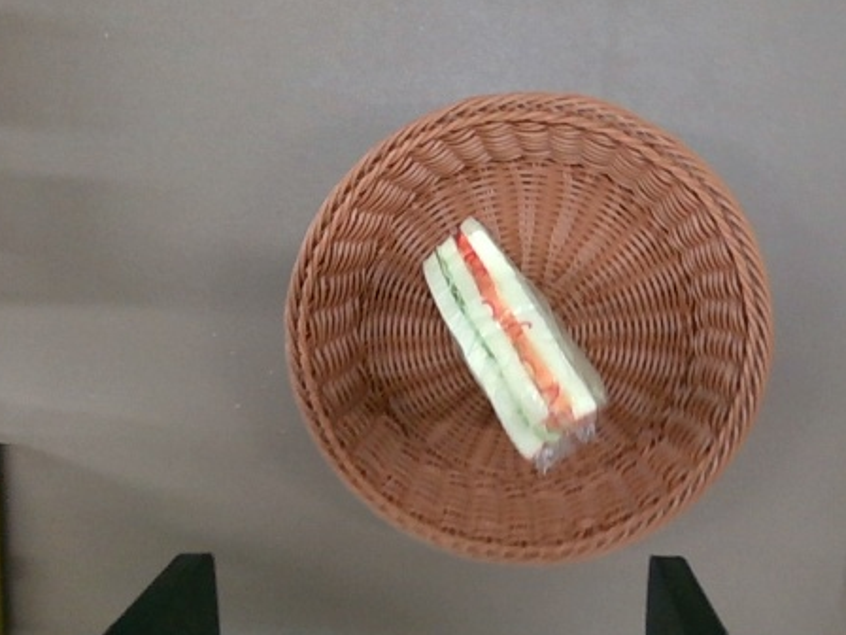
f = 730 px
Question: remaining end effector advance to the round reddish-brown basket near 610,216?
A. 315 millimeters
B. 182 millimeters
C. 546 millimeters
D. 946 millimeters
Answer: A

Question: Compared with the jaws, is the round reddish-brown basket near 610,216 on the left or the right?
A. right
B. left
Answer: A

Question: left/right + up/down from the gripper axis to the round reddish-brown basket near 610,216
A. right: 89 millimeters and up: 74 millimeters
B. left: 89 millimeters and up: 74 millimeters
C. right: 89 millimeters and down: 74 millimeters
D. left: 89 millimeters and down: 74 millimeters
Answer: A

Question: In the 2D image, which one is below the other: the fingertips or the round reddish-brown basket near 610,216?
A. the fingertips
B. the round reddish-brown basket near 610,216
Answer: A

